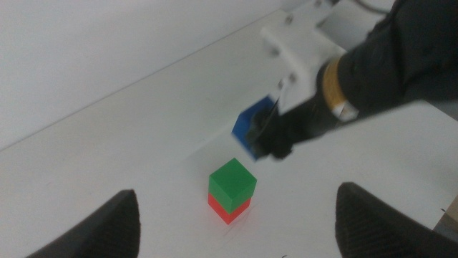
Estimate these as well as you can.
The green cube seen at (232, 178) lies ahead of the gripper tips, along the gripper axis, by 31.6 cm.
